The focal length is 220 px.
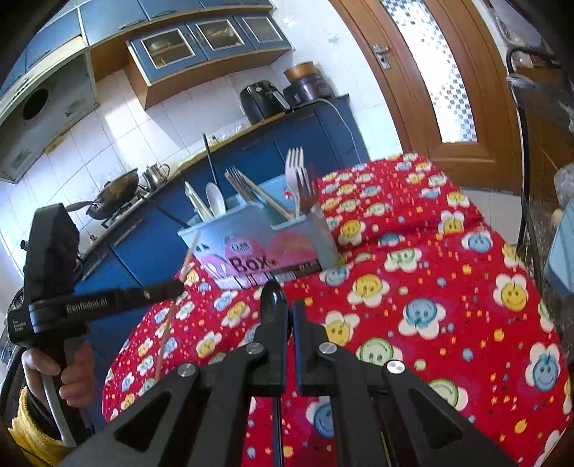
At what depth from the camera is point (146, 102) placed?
2.776 feet

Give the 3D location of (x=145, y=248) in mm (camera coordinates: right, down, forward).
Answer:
(-529, -3, 699)

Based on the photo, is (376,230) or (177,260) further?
(177,260)

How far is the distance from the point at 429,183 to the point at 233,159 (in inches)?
30.93

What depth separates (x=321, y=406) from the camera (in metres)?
0.127

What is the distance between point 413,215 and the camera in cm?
24.8

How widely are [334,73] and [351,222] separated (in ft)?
4.874

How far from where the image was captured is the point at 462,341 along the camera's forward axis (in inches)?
4.28

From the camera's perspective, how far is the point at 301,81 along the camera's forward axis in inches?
44.61

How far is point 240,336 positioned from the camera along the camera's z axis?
0.741ft

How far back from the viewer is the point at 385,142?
1.313m

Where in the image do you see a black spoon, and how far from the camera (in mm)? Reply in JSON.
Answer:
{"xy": [273, 298], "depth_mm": 126}

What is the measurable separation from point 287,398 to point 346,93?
1.677 meters

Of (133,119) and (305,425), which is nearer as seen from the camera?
(305,425)

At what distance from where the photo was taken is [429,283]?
164 mm

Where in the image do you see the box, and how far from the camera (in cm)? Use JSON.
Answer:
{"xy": [258, 248], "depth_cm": 25.3}

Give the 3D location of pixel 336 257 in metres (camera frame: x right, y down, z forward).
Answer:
(0.062, 0.010, 0.276)

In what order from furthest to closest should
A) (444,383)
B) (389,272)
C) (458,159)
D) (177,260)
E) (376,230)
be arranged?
(458,159), (177,260), (376,230), (389,272), (444,383)

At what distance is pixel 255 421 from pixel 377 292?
6.11 inches
